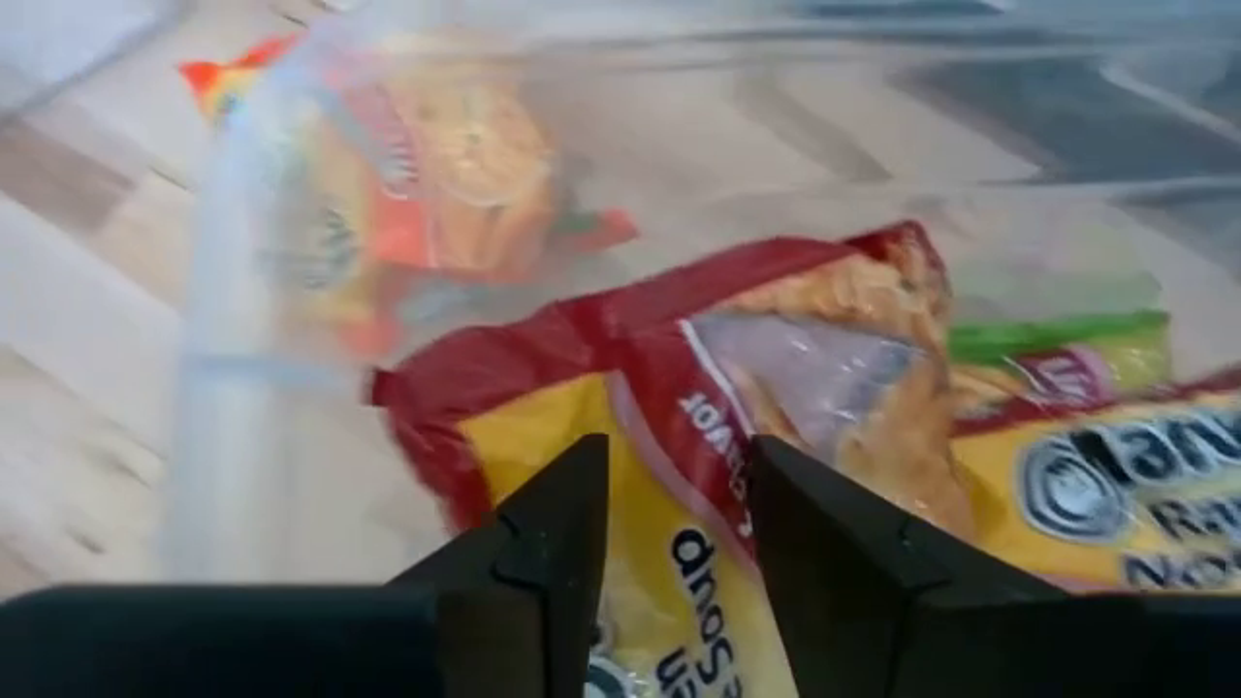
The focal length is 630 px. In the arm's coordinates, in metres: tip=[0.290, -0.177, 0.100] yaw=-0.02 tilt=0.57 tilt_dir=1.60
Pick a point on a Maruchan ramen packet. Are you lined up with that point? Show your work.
Maruchan ramen packet: pixel (778, 340)
Going straight down, the gripper lands at: (680, 459)
Error right in the picture ≈ 0.019 m
Error up in the picture ≈ 0.021 m
Picture right, in the arm's axes = (cos(yaw), sin(yaw)) = (cos(-0.02), sin(-0.02)) = (1.000, -0.020)
Picture up, in the arm's axes = (-sin(yaw), cos(yaw)) = (0.020, 1.000)
Move = error right × picture right + error up × picture up = 0.019 × (1.000, -0.020) + 0.021 × (0.020, 1.000) = (0.019, 0.021) m
New position = tip + move = (0.290, -0.177) + (0.019, 0.021) = (0.309, -0.156) m
Length of the move = √(0.019² + 0.021²) = 0.028 m
Lined up (within 0.02 m)? 0.028 ≥ 0.02, so no
